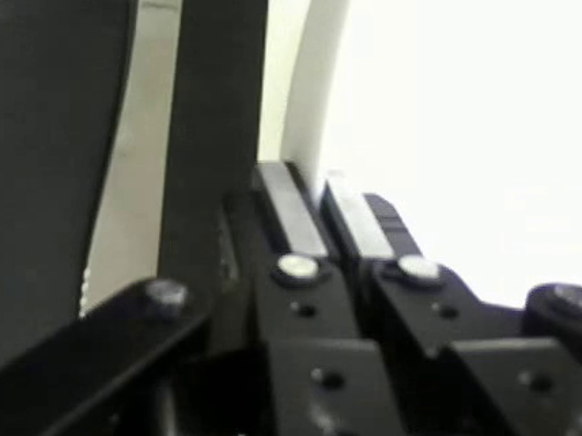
Tell me which of point (x=377, y=313) and point (x=282, y=16) is more distant from the lens.
Point (x=282, y=16) is further away.
Distance from camera to point (x=109, y=204): does it exceed 30 centimetres?
No
Give me the direct distance from point (x=377, y=313) to point (x=192, y=167).
It comes to 8.9 centimetres.
